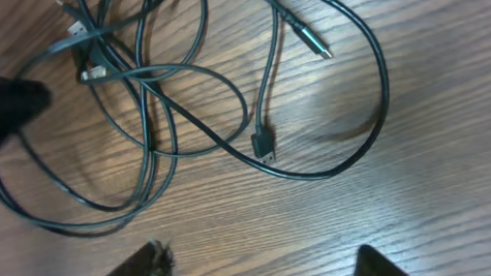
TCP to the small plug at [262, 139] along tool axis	15.8 cm
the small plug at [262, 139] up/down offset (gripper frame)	down: 3.5 cm
